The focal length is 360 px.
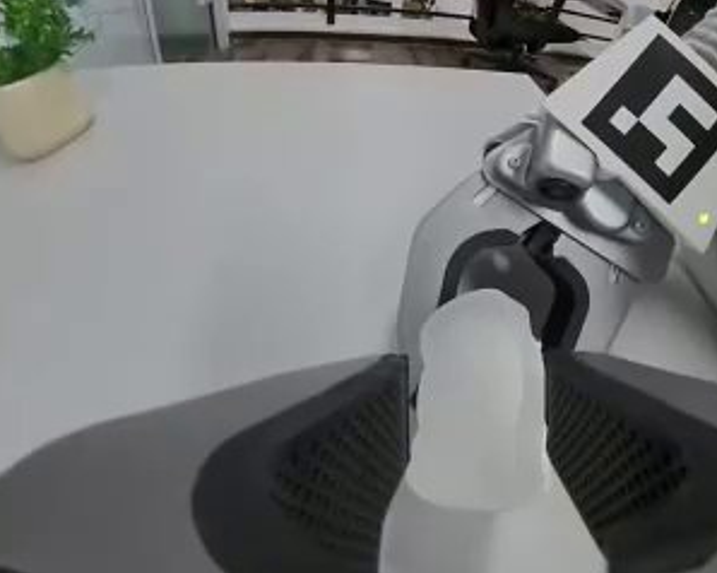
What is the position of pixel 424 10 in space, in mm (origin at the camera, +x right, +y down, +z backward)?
(388, -2077, -2213)

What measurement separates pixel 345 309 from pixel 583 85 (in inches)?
7.46

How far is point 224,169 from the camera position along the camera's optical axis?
12.64 inches

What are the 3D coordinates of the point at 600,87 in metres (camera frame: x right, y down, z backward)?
(0.090, -0.073, -0.101)

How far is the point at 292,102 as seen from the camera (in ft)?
1.259

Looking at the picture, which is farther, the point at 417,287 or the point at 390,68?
the point at 390,68

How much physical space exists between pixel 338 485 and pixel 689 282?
31.7 cm

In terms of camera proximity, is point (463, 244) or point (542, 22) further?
point (542, 22)

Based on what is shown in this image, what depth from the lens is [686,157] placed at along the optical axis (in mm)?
93

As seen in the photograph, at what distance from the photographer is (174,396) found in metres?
0.218

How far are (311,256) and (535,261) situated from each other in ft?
0.530

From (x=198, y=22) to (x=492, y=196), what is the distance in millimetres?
2567

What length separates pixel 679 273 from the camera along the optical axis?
23.8 cm

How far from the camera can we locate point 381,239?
0.897 ft

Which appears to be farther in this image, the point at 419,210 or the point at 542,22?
the point at 542,22

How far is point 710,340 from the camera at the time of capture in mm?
203

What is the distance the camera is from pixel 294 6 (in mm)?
2228

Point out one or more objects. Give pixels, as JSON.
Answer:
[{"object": "translucent lid", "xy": [482, 381]}]
